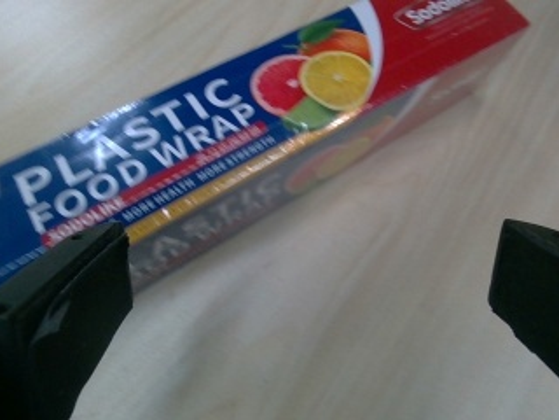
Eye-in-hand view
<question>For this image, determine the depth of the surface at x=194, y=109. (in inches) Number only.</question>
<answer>5.7</answer>
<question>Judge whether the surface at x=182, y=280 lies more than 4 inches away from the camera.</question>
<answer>Yes.</answer>
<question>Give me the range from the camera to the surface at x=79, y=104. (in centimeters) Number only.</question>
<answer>19.9</answer>
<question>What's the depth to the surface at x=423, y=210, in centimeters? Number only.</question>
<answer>19.8</answer>
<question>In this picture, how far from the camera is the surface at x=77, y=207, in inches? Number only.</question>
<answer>5.0</answer>
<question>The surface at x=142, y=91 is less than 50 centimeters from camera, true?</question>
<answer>Yes.</answer>
